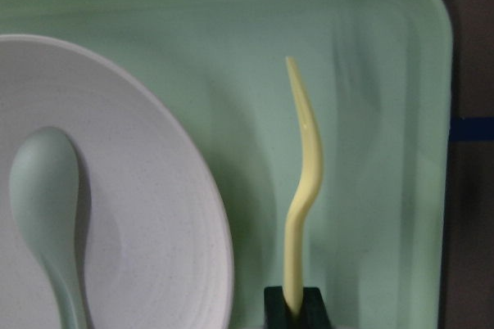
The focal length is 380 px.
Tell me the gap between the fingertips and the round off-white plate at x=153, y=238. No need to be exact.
roughly 8 centimetres
